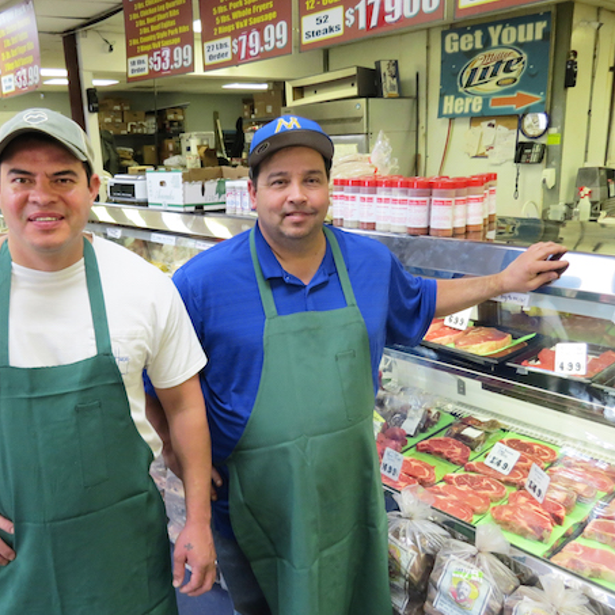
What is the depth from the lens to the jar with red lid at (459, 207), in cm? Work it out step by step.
Edges: (460, 177), (459, 236)
Real size across the view ≈ 20.6 cm
Apparent size = √((460 - 459)² + (236 - 177)²) = 59 px
Focal length ≈ 570 px
Depth = focal length · real size / apparent size = 570 · 20.6 / 59 = 199.0 cm
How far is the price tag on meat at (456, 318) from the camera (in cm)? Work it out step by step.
Edges: (443, 323), (471, 313)
Real size across the view ≈ 13.1 cm
Apparent size = √((471 - 443)² + (323 - 313)²) = 30 px
Depth = focal length · real size / apparent size = 570 · 13.1 / 30 = 248.9 cm
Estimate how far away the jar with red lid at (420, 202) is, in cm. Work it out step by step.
Edges: (420, 177), (417, 235)
Real size across the view ≈ 20.8 cm
Apparent size = √((420 - 417)² + (235 - 177)²) = 58 px
Depth = focal length · real size / apparent size = 570 · 20.8 / 58 = 204.4 cm
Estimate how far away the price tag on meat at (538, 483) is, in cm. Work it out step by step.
Edges: (532, 463), (541, 502)
Real size across the view ≈ 15.0 cm
Apparent size = √((541 - 532)² + (502 - 463)²) = 40 px
Depth = focal length · real size / apparent size = 570 · 15.0 / 40 = 213.8 cm
